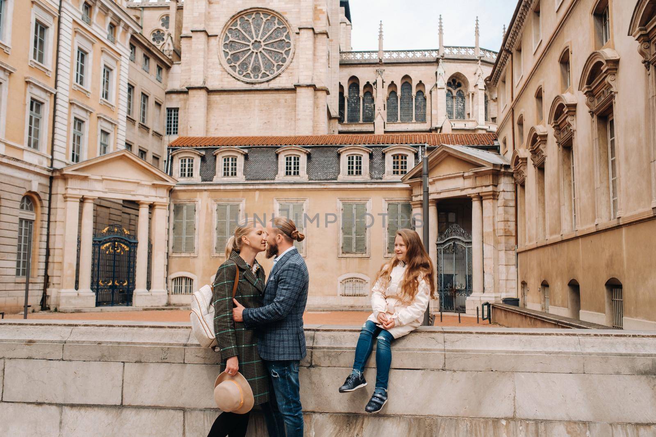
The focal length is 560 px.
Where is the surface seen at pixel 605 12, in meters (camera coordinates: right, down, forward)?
(5.70, -4.25, 11.59)

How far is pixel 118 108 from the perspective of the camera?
28688 mm

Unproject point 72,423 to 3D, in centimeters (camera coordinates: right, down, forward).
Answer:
(-249, 201, 550)

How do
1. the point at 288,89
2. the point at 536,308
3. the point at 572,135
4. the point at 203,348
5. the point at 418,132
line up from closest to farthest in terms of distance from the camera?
1. the point at 203,348
2. the point at 572,135
3. the point at 536,308
4. the point at 288,89
5. the point at 418,132

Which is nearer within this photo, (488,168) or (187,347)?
(187,347)

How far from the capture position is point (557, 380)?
4930 millimetres

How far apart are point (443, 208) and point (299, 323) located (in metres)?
21.3

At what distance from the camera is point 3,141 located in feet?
67.5

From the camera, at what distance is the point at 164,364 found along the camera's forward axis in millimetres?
5422

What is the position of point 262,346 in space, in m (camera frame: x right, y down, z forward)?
(-0.53, 1.03, 4.54)

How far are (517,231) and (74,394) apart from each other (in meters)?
18.1

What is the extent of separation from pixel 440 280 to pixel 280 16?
2475 cm

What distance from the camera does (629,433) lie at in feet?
15.7

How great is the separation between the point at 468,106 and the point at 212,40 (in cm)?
2174

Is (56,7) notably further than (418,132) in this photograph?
No

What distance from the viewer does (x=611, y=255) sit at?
34.6 feet

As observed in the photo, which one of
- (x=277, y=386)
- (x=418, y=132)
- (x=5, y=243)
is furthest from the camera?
(x=418, y=132)

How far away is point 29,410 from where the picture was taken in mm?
5570

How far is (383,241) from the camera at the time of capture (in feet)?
83.3

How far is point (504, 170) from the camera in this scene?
68.4 feet

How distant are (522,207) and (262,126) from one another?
2268cm

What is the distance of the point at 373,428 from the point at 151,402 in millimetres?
2139
